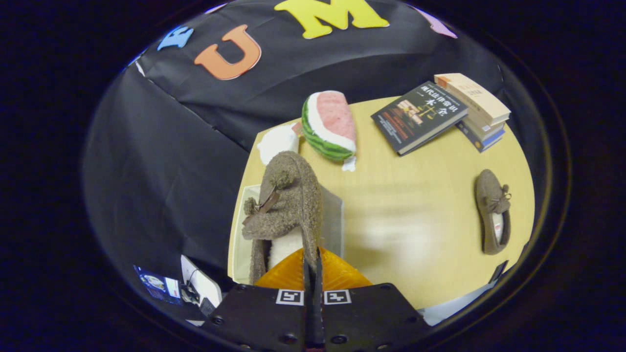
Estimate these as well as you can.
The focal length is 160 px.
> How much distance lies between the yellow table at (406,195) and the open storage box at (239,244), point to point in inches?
Roughly 16.1 inches in a straight line.
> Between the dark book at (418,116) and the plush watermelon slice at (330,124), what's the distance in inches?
It comes to 9.6 inches.
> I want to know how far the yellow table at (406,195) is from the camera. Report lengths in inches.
13.2 inches, roughly.
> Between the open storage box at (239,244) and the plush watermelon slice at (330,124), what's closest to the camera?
The open storage box, by the look of it.
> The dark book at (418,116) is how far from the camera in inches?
About 12.7 inches.
